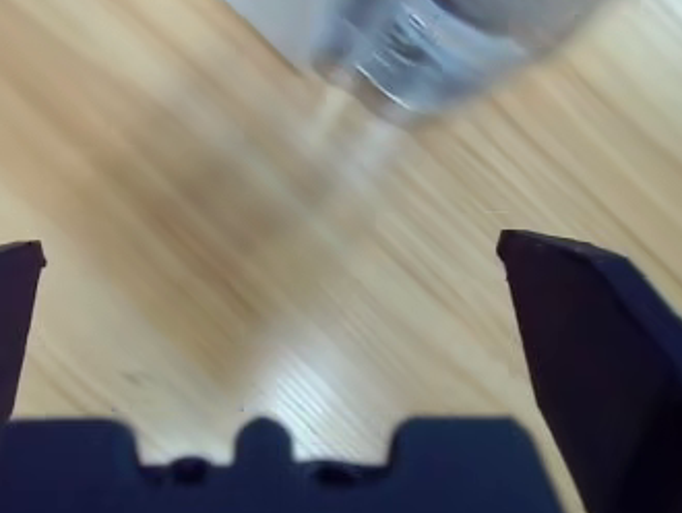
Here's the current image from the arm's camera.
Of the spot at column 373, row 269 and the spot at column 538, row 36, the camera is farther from the spot at column 373, row 269.
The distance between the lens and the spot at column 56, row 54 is 0.271 m.
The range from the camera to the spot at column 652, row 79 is 0.313 m.
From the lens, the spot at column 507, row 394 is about 0.297 m away.
